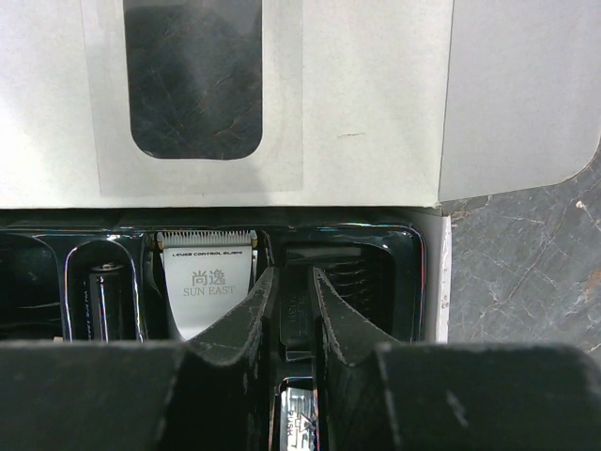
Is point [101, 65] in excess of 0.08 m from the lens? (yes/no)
Yes
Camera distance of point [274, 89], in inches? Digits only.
5.1
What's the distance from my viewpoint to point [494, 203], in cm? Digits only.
21.7
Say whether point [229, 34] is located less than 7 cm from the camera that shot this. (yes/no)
No
